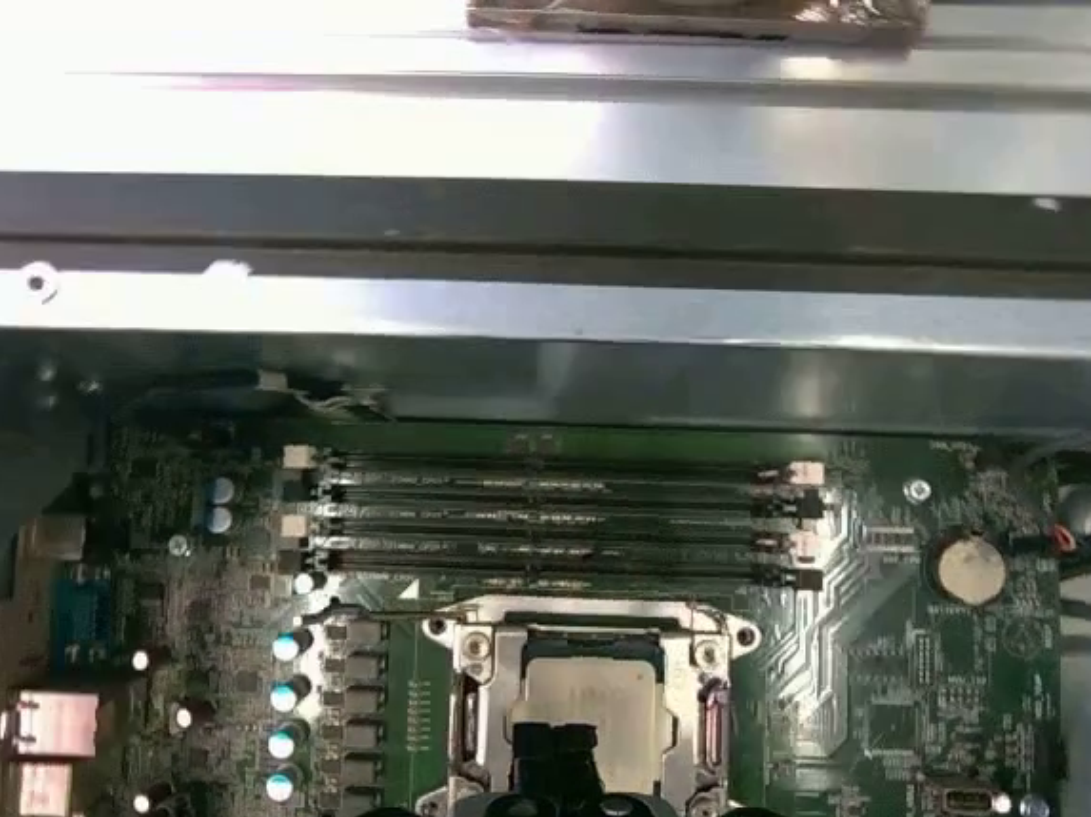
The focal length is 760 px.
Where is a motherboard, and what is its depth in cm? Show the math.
Position in the image: (292, 608)
Edges: (50, 661), (1059, 665)
Size in pixels = √((1059 − 50)² + (665 − 661)²) = 1009 px
Physical size ≈ 30.5 cm
Distance = focal length × physical size ÷ size in pixels = 760 × 30.5 ÷ 1009 = 23.0 cm
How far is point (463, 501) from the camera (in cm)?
23.3
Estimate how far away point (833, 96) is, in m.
0.27
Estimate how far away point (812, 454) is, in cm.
23.3
